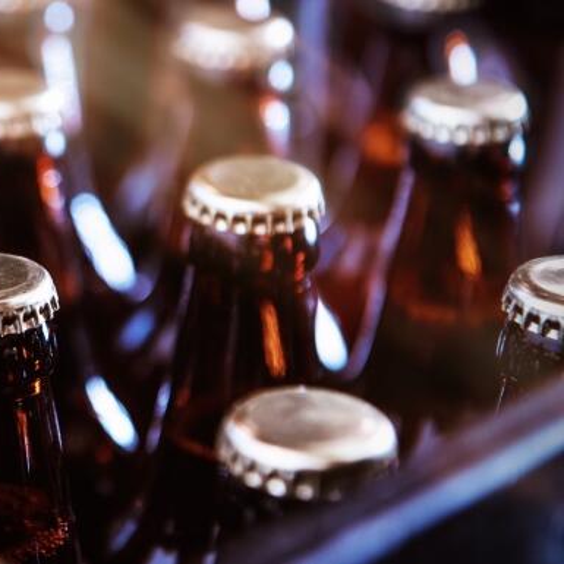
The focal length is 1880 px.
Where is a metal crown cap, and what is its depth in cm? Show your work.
Pixel: (305, 443)
Endpoints: (217, 441), (396, 444)
Size in pixels = √((396 − 217)² + (444 − 441)²) = 179 px
Actual size ≈ 3.2 cm
Distance from the camera = focal length × actual size / size in pixels = 1880 × 3.2 / 179 = 33.6 cm
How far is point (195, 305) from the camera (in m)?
0.409
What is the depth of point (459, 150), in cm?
43.8
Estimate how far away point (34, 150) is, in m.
0.452
